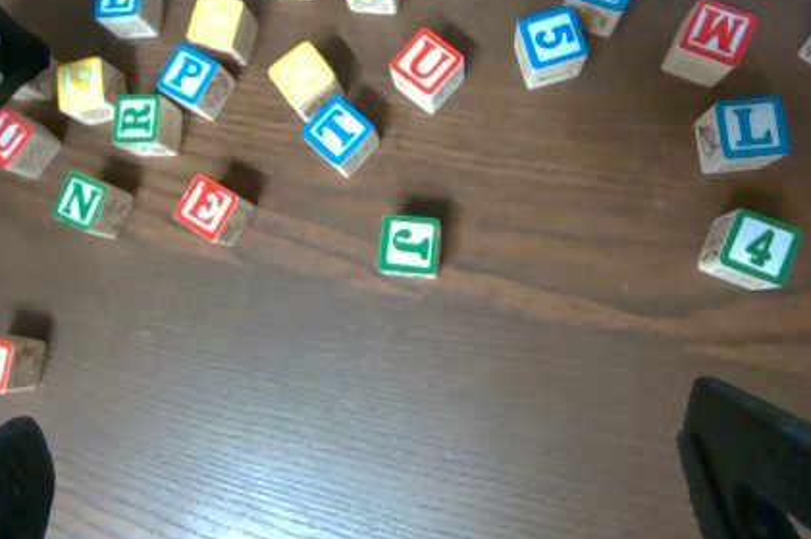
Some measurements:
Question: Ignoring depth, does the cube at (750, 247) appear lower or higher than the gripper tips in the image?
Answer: higher

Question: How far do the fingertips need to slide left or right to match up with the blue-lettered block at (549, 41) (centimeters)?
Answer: right: 10.7 cm

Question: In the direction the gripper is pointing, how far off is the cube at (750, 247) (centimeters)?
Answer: 19.5 cm

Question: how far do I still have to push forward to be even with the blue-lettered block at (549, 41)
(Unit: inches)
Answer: 10.6 in

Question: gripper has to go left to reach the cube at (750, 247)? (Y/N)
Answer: N

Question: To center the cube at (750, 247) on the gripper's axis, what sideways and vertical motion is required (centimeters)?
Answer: right: 19.3 cm; down: 6.3 cm

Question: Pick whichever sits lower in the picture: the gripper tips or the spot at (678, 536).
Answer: the spot at (678, 536)

